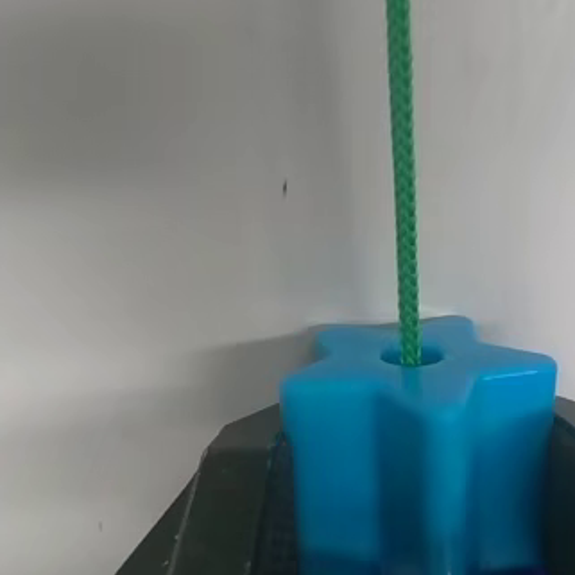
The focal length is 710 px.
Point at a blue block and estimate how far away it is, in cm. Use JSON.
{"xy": [420, 463], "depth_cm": 7.6}
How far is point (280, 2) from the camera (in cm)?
8.8
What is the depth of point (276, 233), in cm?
9.8
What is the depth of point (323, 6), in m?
0.09
